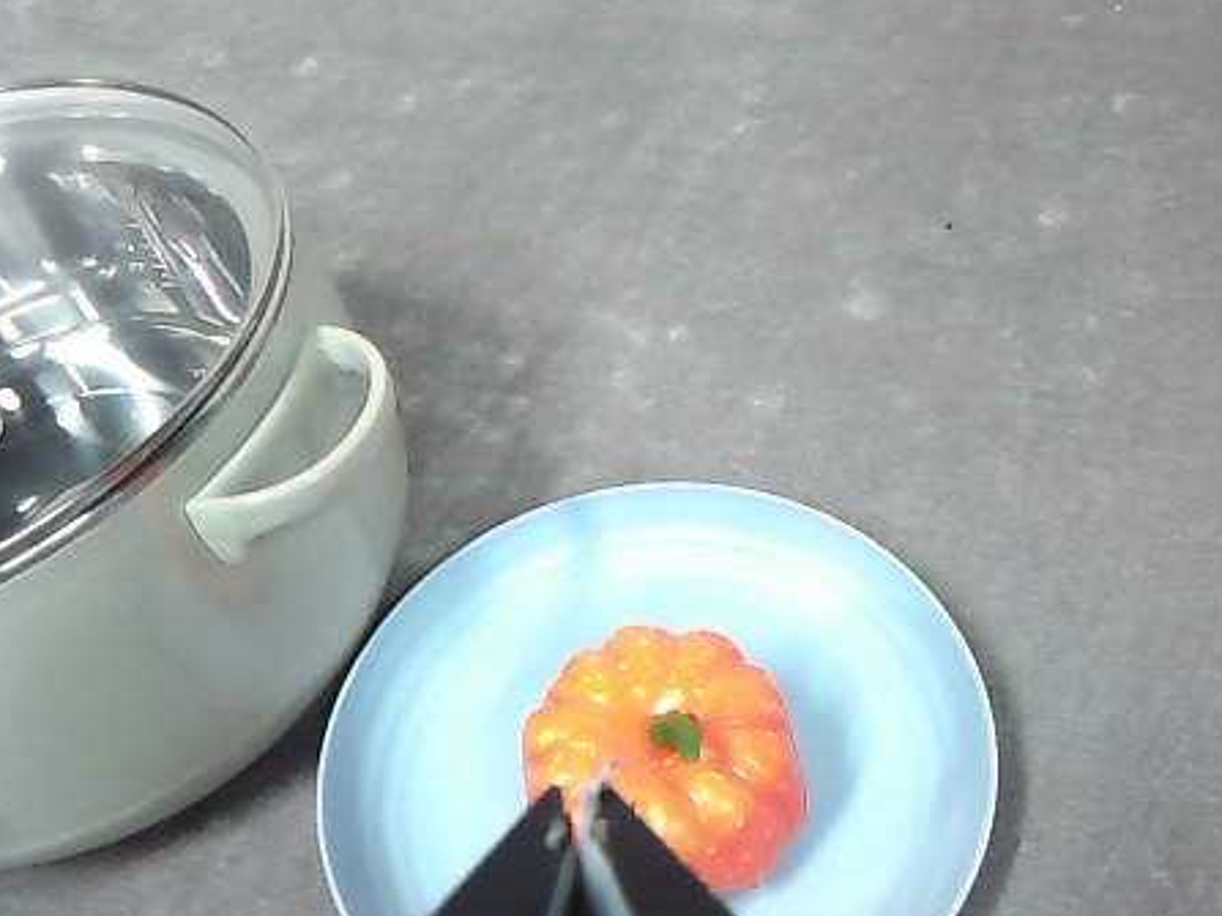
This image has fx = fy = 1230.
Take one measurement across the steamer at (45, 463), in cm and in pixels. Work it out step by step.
True size ≈ 25.8 cm
Endpoints: (45, 83), (45, 859)
Size in the image = 859 − 83 = 776 px
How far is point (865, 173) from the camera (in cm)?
53.8
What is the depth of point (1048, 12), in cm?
58.6
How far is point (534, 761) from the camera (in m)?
0.333
